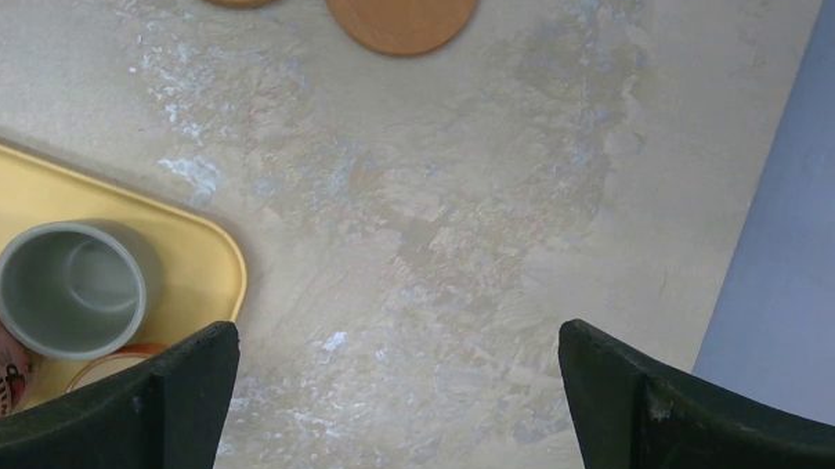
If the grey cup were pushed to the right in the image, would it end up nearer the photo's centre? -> yes
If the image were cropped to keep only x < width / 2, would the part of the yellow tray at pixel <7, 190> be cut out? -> no
